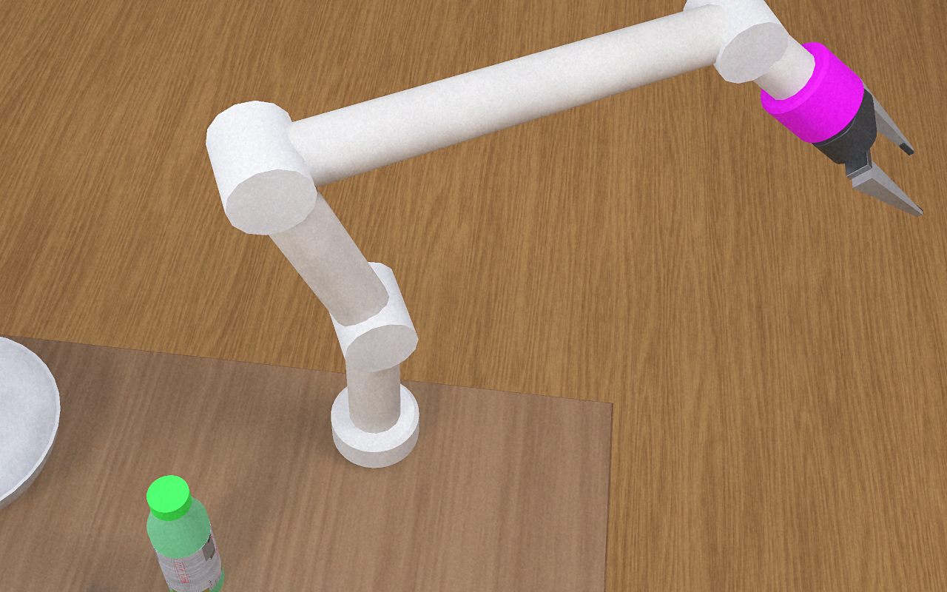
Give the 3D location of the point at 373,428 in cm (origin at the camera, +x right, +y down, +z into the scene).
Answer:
(-8.5, 11.3, 101.2)

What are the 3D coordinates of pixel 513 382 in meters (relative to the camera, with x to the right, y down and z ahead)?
(0.070, 0.149, 2.057)

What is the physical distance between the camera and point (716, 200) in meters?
2.34

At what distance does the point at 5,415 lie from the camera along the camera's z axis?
1046mm

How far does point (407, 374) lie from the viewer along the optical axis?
2.06 metres

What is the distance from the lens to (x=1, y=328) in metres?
2.08

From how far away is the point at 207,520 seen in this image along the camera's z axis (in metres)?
0.89

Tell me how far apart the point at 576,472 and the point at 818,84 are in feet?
1.26

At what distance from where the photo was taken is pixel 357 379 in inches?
37.74

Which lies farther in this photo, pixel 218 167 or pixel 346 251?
pixel 346 251

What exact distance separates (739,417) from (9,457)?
4.342ft

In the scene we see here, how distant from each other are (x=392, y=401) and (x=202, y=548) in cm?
19.7

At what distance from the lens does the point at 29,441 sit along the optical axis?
3.372 ft

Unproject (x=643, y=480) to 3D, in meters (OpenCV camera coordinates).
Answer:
(0.279, 0.303, 1.948)

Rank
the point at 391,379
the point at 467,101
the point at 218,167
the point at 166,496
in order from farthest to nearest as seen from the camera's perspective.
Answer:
the point at 391,379 → the point at 166,496 → the point at 467,101 → the point at 218,167

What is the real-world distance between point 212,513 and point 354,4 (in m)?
1.86

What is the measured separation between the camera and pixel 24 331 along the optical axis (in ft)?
6.83

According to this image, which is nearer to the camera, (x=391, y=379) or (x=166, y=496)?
(x=166, y=496)

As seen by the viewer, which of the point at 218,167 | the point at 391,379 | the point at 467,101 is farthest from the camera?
the point at 391,379

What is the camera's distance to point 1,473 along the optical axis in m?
1.01

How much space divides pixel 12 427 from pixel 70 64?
1.65 m

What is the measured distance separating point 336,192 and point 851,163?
4.809 feet

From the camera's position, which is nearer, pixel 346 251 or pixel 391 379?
pixel 346 251
